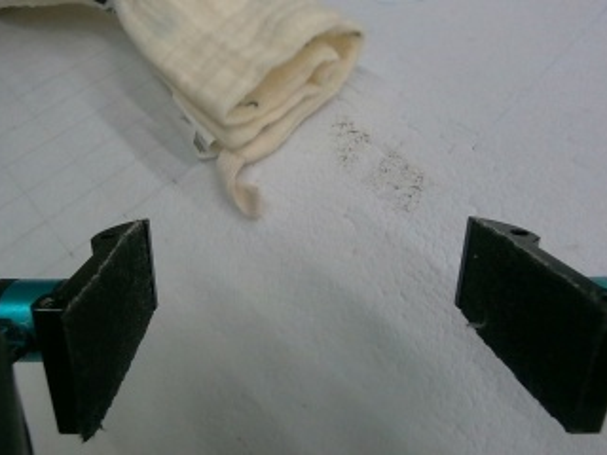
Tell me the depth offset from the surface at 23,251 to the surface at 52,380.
-83 millimeters
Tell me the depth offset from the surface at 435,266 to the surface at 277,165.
22 millimeters
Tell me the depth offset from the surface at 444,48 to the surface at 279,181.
-47 millimeters
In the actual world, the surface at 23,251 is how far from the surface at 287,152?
109 millimeters
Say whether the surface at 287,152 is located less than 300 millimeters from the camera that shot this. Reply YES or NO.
YES
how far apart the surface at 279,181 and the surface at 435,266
65 millimeters
